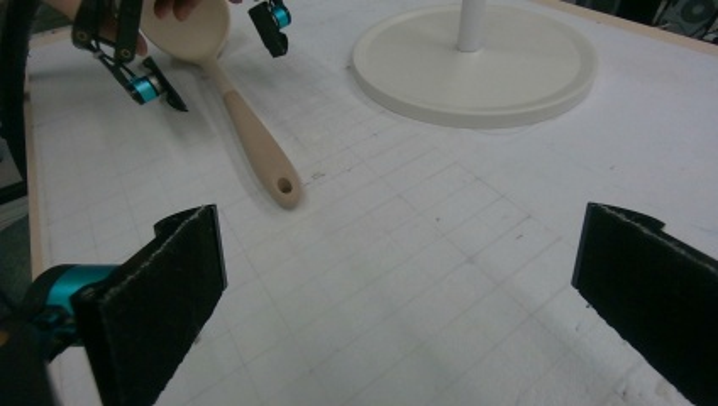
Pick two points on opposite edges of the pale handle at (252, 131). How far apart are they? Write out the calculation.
True size ≈ 1.9 cm
Edge pixels: (241, 140), (263, 125)
Size in the image = √((263 − 241)² + (140 − 125)²) = 27 px
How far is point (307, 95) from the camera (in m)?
0.312
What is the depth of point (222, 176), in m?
0.248
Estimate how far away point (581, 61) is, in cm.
29.5
